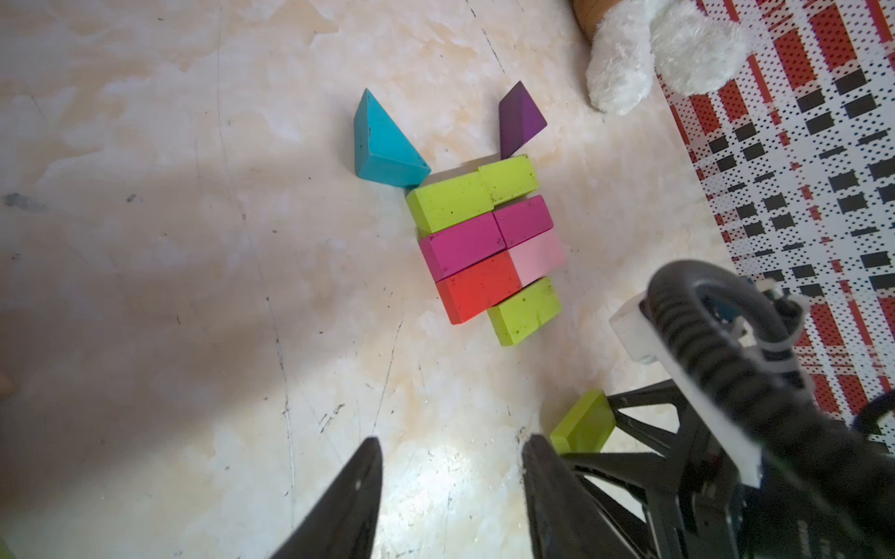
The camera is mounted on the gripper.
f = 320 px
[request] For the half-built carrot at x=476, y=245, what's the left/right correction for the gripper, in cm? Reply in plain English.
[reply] Laterally, the half-built carrot at x=476, y=245 lies away from the gripper tips by 1.7 cm to the right.
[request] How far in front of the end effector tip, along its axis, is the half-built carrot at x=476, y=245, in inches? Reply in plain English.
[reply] The forward offset of the half-built carrot at x=476, y=245 from the gripper's fingertips along the gripper's axis is 5.7 in.
